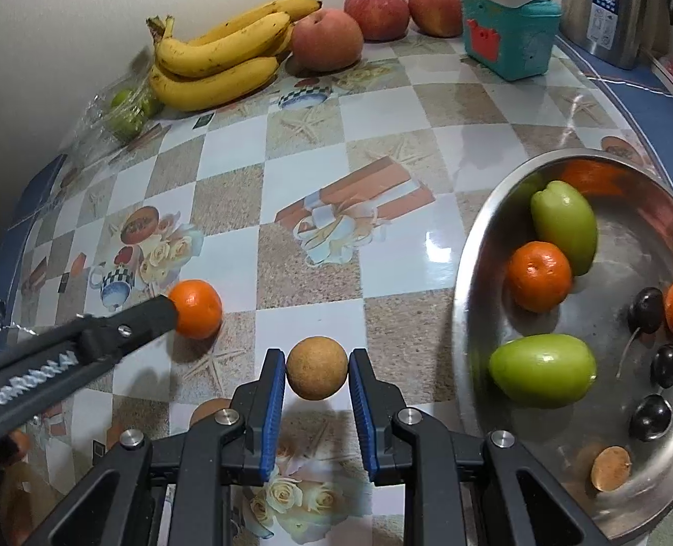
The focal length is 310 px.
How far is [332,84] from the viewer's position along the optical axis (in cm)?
25.8

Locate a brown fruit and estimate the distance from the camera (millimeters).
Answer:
(315, 367), 116 millimeters

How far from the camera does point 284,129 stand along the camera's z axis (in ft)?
0.808

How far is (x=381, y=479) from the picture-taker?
64mm

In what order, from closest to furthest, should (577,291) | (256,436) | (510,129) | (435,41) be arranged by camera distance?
(256,436)
(577,291)
(510,129)
(435,41)

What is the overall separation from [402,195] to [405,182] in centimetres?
1.1

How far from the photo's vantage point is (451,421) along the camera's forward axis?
14.1cm

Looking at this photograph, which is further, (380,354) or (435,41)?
(435,41)

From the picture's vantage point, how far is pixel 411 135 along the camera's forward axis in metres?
0.212

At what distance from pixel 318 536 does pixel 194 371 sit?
0.130 m

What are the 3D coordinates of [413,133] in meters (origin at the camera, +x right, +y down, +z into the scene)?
(0.059, -0.104, 0.213)

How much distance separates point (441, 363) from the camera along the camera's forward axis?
154mm

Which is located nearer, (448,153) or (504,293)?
(504,293)

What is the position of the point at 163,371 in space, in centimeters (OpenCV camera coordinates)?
(-12.1, 7.0, 18.7)

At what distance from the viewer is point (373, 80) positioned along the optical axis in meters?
0.249

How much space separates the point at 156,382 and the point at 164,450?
0.155 meters

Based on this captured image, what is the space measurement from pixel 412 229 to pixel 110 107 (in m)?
0.508

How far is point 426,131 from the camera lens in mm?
211
